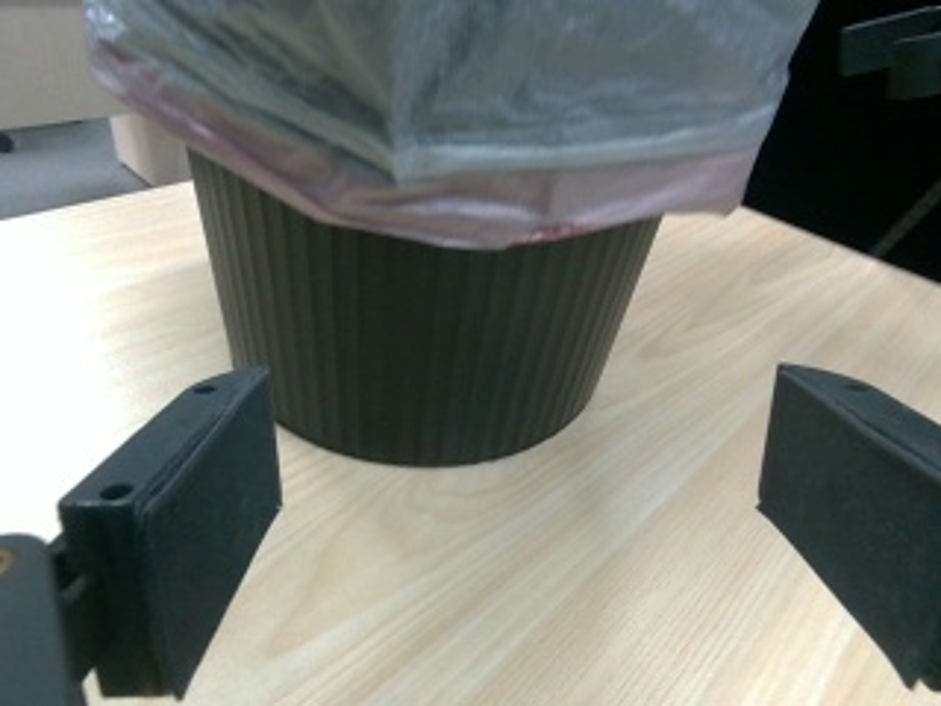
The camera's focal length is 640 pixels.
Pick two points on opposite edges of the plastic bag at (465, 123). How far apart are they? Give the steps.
True size ≈ 19.1 cm
Opposite edges: (166, 123), (768, 123)
Apparent size = 768 - 166 = 602 px
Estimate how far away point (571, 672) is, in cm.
21.0
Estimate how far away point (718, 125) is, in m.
0.20
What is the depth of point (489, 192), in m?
0.19
